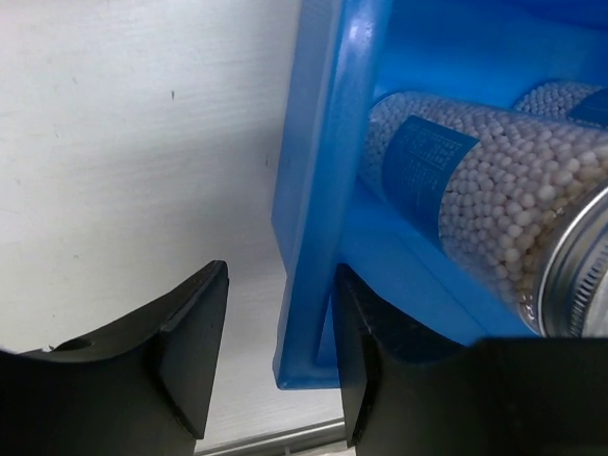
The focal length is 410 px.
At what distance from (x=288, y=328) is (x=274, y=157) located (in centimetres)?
10.8

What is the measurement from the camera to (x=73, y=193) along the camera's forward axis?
0.654 feet

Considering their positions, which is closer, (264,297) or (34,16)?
(34,16)

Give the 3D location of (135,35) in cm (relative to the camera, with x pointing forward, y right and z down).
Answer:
(17.7, -7.5, -8.5)

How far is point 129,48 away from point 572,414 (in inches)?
7.91

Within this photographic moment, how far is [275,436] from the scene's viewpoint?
30.1cm

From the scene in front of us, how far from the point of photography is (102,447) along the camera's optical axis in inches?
2.44

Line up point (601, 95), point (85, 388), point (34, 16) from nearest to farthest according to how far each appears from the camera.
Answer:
point (85, 388)
point (34, 16)
point (601, 95)

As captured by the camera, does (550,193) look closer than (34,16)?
Yes

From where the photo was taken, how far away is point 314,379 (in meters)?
0.141

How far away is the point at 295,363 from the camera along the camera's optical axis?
13.7 centimetres

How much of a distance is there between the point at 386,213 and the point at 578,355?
0.204m

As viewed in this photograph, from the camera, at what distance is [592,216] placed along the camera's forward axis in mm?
94

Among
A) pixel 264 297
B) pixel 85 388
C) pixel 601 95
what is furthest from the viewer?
pixel 264 297

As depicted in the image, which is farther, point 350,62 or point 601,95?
point 601,95

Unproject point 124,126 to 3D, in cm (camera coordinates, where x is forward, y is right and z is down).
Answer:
(19.2, -8.6, -4.8)

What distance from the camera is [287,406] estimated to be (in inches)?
11.44

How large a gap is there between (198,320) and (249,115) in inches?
4.87

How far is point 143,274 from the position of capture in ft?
0.738

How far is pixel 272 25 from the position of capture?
188 mm

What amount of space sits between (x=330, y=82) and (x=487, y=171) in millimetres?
56

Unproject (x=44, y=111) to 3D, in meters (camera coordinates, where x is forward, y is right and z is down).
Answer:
(0.182, -0.119, -0.053)

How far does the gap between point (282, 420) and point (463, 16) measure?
0.912ft
